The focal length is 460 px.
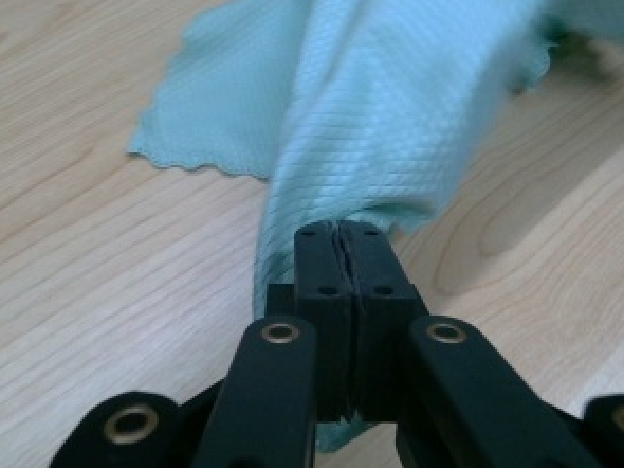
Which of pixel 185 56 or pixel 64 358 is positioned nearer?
pixel 64 358

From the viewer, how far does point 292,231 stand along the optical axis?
0.112 metres

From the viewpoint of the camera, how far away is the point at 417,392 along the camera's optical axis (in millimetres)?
72

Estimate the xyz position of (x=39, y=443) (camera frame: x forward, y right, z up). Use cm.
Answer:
(12.6, -7.7, -5.9)

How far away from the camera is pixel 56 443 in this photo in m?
0.126

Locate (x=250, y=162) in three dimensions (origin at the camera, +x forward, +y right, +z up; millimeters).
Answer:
(174, -24, 27)

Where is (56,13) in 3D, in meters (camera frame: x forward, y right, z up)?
(0.221, -0.127, 0.109)

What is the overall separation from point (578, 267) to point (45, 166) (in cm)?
19.6

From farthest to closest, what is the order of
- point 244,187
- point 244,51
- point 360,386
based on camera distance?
point 244,51 → point 244,187 → point 360,386

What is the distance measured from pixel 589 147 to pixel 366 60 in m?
0.115

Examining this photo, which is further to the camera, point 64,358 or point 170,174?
point 170,174

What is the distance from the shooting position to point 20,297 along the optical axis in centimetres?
14.7

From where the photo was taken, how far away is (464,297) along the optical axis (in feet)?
0.487

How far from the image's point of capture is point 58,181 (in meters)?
0.170

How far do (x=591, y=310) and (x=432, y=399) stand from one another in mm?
109

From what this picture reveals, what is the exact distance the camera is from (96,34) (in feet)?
0.698

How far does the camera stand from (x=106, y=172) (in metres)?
0.172

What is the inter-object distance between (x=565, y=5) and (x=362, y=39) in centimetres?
10.9

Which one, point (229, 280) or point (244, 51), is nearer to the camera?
point (229, 280)

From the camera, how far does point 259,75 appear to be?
19.1 cm

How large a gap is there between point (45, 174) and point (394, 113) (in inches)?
5.40

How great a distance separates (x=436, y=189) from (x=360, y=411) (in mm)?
59

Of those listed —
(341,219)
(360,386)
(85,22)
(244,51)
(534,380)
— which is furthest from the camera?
(85,22)
